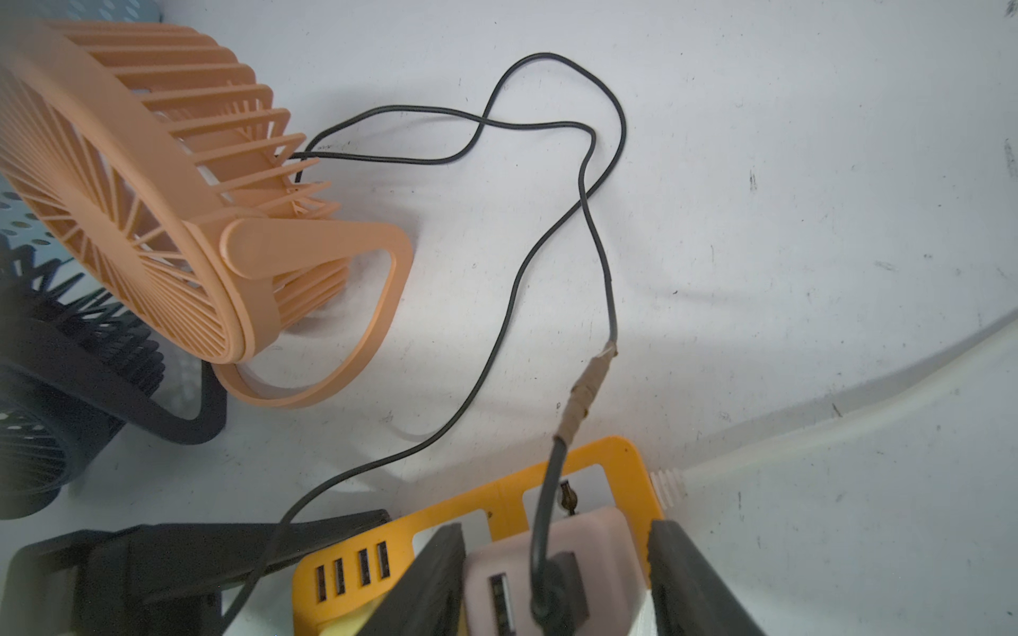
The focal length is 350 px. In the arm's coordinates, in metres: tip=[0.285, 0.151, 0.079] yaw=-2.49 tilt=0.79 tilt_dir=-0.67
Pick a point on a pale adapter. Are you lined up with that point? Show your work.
Pale adapter: pixel (600, 550)
Going straight down, the gripper lands at: (547, 535)
Gap right in the picture: about 0.015 m
Gap up in the picture: about 0.000 m
Picture right, in the arm's axes = (cos(yaw), sin(yaw)) = (cos(-2.49), sin(-2.49)) = (-0.795, -0.606)
Picture up, in the arm's axes = (-sin(yaw), cos(yaw)) = (0.606, -0.795)
Move = gap right * picture right + gap up * picture up = 0.015 * (-0.795, -0.606) + 0.000 * (0.606, -0.795) = (-0.012, -0.009) m
Target = tip + move = (0.285, 0.151) + (-0.012, -0.009) = (0.273, 0.142) m
Length of the move = sqrt((-0.012)^2 + (-0.009)^2) = 0.015 m
Lined up (within 0.02 m)? 0.015 < 0.02, so yes
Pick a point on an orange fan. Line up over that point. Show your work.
Orange fan: pixel (137, 193)
Going straight down, the gripper lands at: (547, 535)
Gap right in the picture: about -0.127 m
Gap up in the picture: about 0.093 m
Picture right, in the arm's axes = (cos(yaw), sin(yaw)) = (cos(-2.49), sin(-2.49)) = (-0.795, -0.606)
Picture up, in the arm's axes = (-sin(yaw), cos(yaw)) = (0.606, -0.795)
Move = gap right * picture right + gap up * picture up = -0.127 * (-0.795, -0.606) + 0.093 * (0.606, -0.795) = (0.157, 0.003) m
Target = tip + move = (0.285, 0.151) + (0.157, 0.003) = (0.442, 0.154) m
Length of the move = sqrt(0.157^2 + 0.003^2) = 0.157 m
Lined up already (within 0.02 m)? 0.157 >= 0.02, so no
